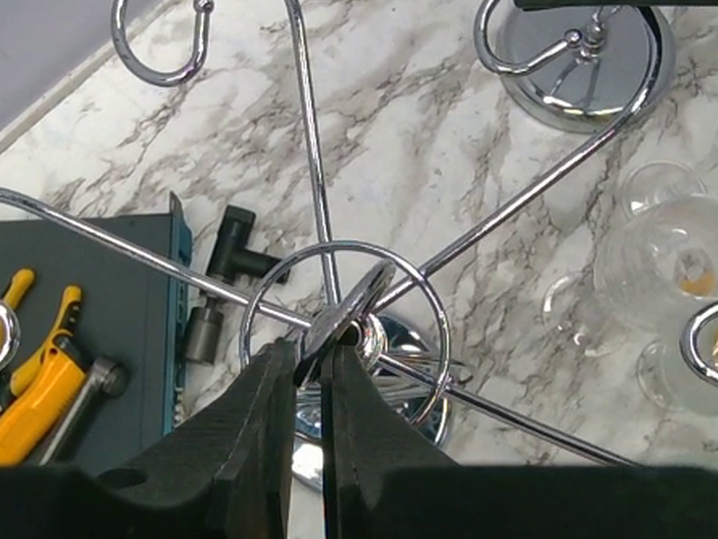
(1) How far back from the lens is the spot at column 642, row 402?
Solution: 48.1 cm
(2) How far away from the viewer does the spot at column 476, row 125 sit?
Solution: 54.1 cm
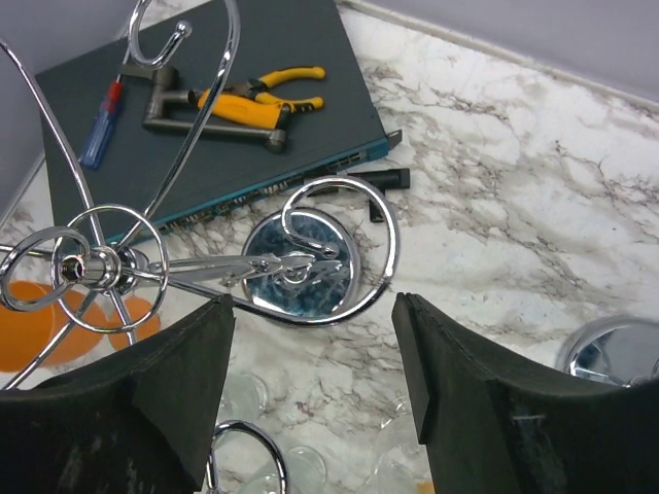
(3) How far back from the lens is the spot at column 622, row 187?
Solution: 45.2 cm
(4) How far away from the viewer does the spot at column 143, row 187 sit?
Solution: 51.3 cm
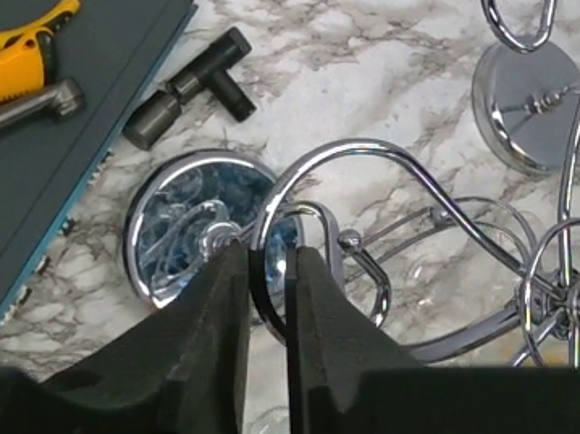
(5) How far back from the lens is the spot at column 113, row 12?
Solution: 44.4 cm
(6) How far away from the viewer does the spot at column 409, row 313 sit?
Solution: 57.0 cm
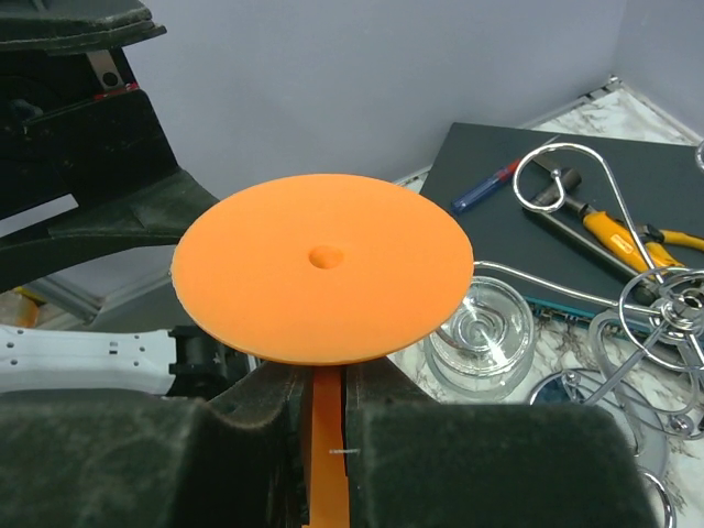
(7) How far back from the lens is the spot at column 469, row 320?
Solution: 23.7 cm
(8) How far away from the viewer does the spot at column 162, row 144 sit?
Solution: 20.4 cm
